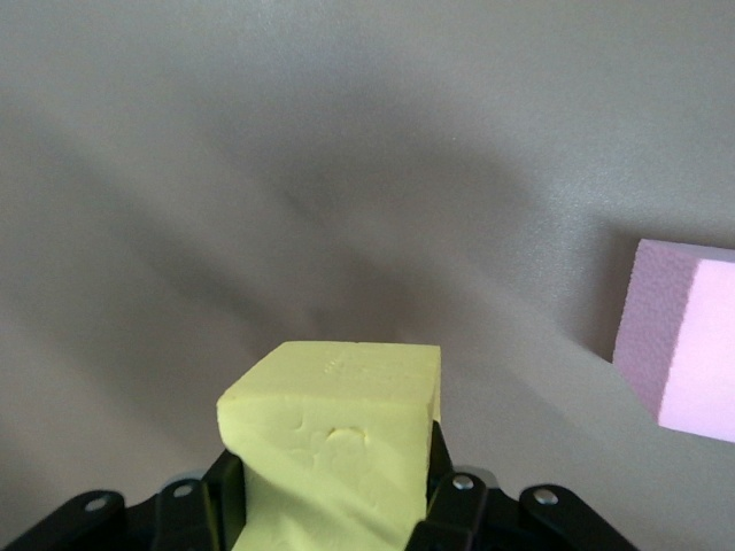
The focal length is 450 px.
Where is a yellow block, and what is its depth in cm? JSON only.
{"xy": [325, 421], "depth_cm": 11.7}
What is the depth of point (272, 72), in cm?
21.6
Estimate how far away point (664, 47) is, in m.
0.177
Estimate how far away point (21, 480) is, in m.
0.313
